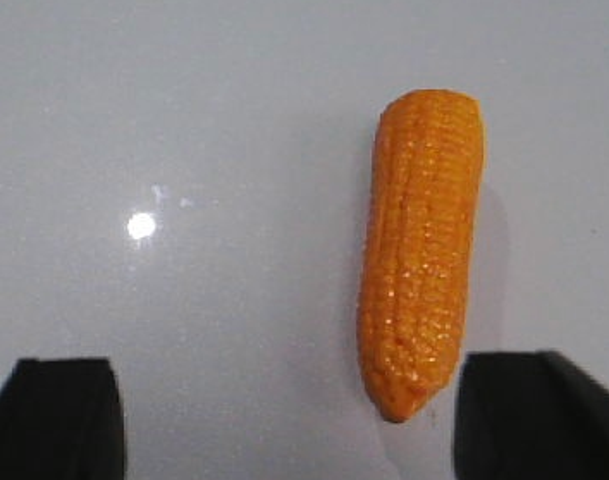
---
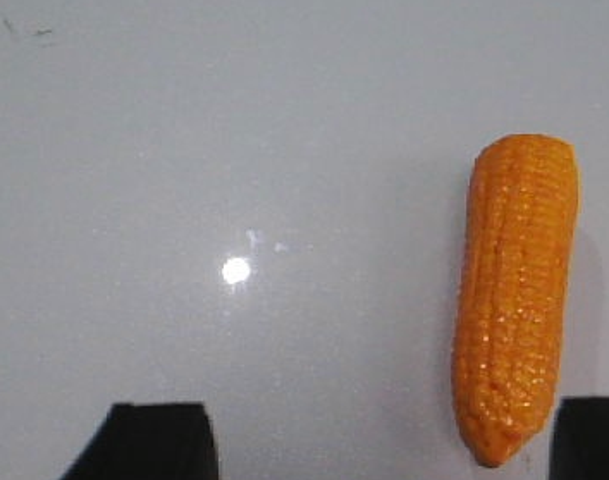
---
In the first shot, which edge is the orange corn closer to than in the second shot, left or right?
left
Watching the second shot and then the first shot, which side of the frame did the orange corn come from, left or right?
right
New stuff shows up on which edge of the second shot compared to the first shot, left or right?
left
